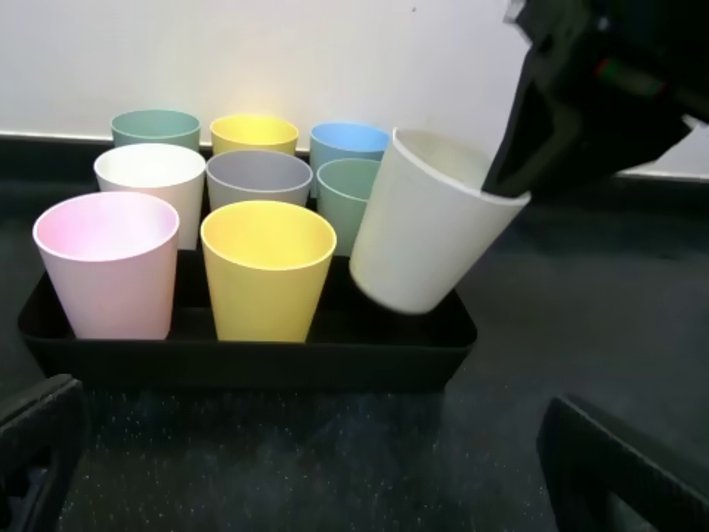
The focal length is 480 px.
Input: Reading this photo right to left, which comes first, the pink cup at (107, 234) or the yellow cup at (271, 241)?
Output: the yellow cup
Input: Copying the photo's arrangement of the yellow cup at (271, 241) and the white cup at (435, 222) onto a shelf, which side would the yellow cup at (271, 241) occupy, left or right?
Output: left
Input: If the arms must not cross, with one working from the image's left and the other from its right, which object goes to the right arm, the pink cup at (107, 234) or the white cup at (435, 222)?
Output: the white cup
